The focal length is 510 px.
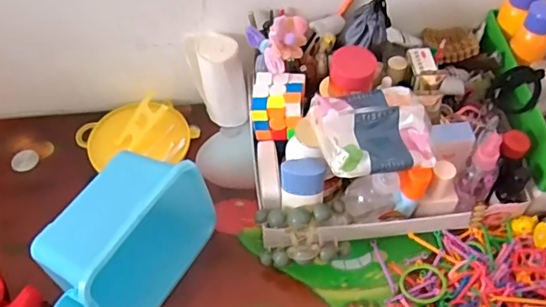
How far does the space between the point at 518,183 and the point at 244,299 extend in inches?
12.67

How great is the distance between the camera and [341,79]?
537 mm

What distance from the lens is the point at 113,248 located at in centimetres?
46.7

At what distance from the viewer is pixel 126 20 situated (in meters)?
0.642

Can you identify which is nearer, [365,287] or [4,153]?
[365,287]

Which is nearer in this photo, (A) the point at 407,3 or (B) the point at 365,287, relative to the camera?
(B) the point at 365,287

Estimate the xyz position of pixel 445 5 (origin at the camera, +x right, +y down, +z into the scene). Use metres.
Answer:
(0.213, -0.183, 0.634)

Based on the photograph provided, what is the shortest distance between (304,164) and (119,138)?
0.900ft

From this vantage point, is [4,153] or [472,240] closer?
[472,240]

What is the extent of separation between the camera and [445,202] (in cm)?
55.6

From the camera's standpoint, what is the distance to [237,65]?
2.074ft

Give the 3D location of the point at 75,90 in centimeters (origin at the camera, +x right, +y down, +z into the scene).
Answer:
(-27.2, -8.6, 71.0)

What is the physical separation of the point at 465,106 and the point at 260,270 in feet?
1.011

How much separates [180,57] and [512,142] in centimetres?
40.6

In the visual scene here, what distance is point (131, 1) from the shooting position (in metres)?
0.625

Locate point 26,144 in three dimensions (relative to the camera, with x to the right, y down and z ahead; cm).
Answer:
(-33.1, -1.2, 69.1)

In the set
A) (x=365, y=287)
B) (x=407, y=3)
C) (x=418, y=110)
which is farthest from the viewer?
(x=407, y=3)

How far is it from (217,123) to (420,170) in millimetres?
291

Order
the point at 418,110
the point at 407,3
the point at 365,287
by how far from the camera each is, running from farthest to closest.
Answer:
the point at 407,3, the point at 365,287, the point at 418,110

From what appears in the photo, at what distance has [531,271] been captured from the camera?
21.31 inches

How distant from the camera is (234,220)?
0.616 metres

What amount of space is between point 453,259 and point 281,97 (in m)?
0.259

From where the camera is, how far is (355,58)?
531mm
